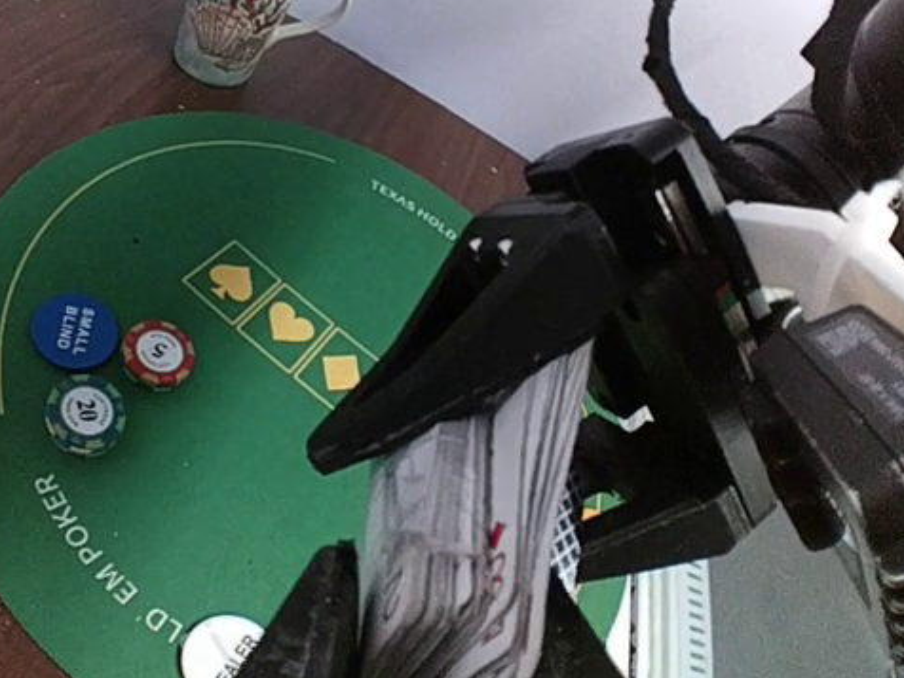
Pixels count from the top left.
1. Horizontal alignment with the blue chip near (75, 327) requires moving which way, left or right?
Aligning the TCP with the blue chip near (75, 327) requires a shift to the left.
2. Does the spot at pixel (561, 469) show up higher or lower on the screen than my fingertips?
The spot at pixel (561, 469) is higher in the frame.
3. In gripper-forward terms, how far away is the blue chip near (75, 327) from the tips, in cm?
The axial distance from the jaws to the blue chip near (75, 327) is 19.6 cm.
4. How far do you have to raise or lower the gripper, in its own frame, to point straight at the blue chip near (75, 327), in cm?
For the arm to point straight at the blue chip near (75, 327), its up/down shift in the end effector's frame is 8.2 cm down.
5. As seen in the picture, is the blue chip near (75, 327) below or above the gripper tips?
The blue chip near (75, 327) appears above the gripper tips in the picture.
